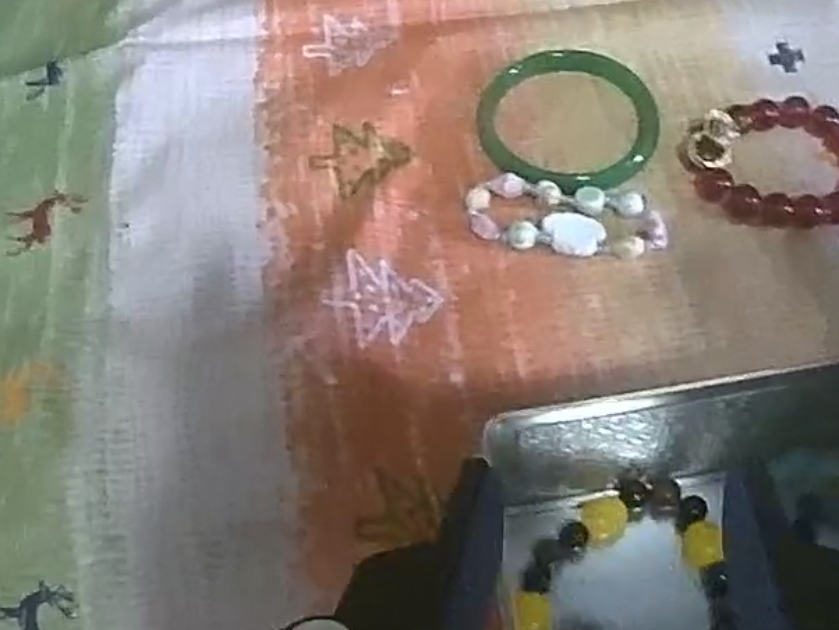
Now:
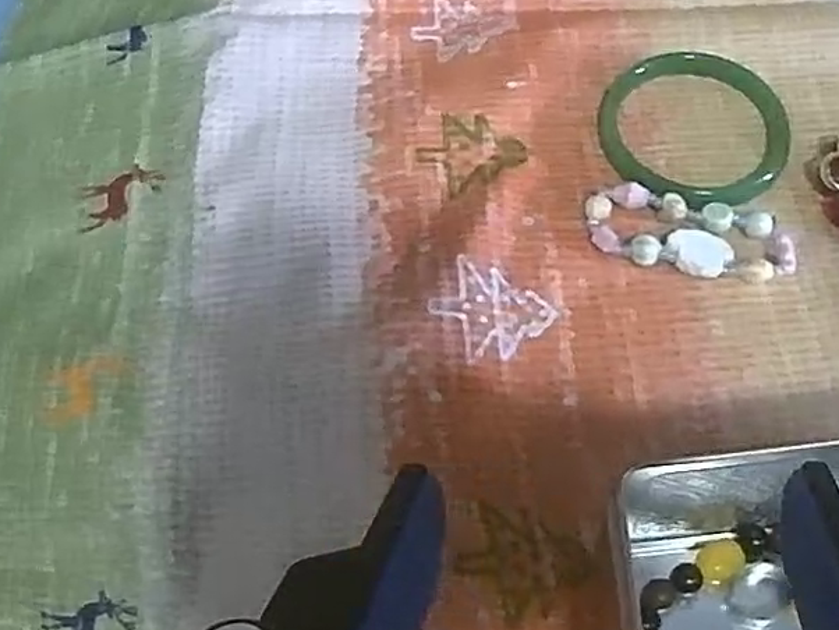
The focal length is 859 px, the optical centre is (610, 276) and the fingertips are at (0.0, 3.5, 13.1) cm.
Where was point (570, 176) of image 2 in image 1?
[452, 172]
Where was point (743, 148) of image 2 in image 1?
[615, 135]
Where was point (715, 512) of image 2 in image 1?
[593, 469]
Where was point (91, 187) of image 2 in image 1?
[16, 213]
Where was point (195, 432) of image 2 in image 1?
[118, 428]
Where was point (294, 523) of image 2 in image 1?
[205, 503]
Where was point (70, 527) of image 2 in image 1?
[10, 525]
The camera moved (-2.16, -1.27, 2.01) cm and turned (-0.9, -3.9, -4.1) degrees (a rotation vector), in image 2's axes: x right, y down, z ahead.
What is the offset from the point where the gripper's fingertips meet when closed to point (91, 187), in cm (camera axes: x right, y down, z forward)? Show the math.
Match in image 1: (16, 213)
Lens distortion: too large to triangulate
Estimated depth ≈ 28.5 cm
Right of the camera ≈ -20.0 cm
Down from the camera ≈ -3.4 cm
Offset = (right, down, depth) − fingertips = (-20.0, -3.4, 28.5) − (0.0, 3.5, 13.1) = (-20.0, -6.9, 15.4) cm
Between the fingers? no
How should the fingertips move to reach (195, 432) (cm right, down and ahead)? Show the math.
Match in image 1: (118, 428)
Lens distortion: large, but it mostly cancels out here
With the camera's turn undone = (118, 428) rotated by (0.9, 3.9, 4.1) degrees = (185, 377)
Parallax in y = 377 − 432 = -55 px
Pixels from centre = 377 − 276 = 101 px
Depth = (focal length × move down − pixels from centre × move ahead) / parallax = (859 × (-1.27) − 101 × 2.01) / (-55) = (-1090.93 − 203.01) / (-55) = -1293.94 / (-55) = 23.5 cm
Right of the camera ≈ -12.6 cm
Down from the camera ≈ 4.7 cm
Offset = (right, down, depth) − fingertips = (-12.6, 4.7, 23.5) − (0.0, 3.5, 13.1) = (-12.6, 1.2, 10.4) cm
Between the fingers? no
